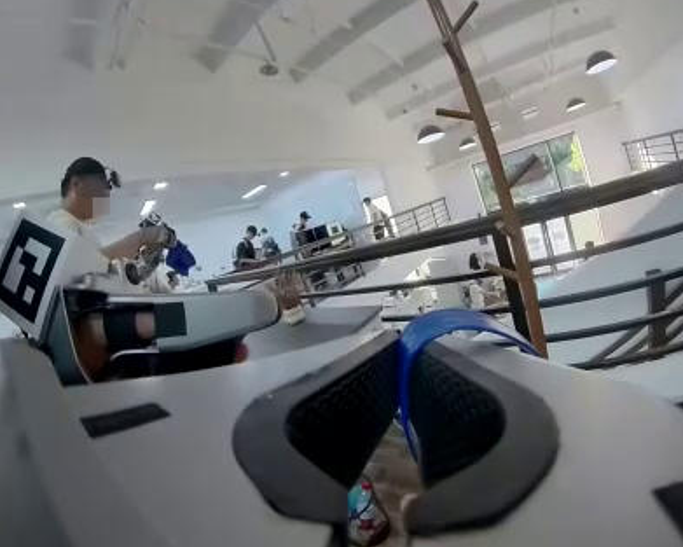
Taking depth into account, what's the distance between pixel 449,348 and the coat rack near 498,177? I need it in feet. Digits only.
1.7
What's the z-distance of the blue strap near 446,327 from the camera? I need it in feet. Digits only.
0.3
Compute the norm of the vector from the blue strap near 446,327 to pixel 229,93. I need it in feet. Digits only.
13.7
Could you check if the coat rack near 498,177 is closer to the camera than 1 foot? Answer yes or no.
No
Say whether pixel 229,93 is located less than 4.8 feet from the camera that shot this. Answer yes or no.
No
Need to know if pixel 489,387 is further from the camera than pixel 493,11. Answer yes or no.
No
what is distance of pixel 449,348 to the camera
I need it in feet. Digits only.
0.3
I'd like to know which is nearer the camera: pixel 455,261 or pixel 317,84.
pixel 317,84
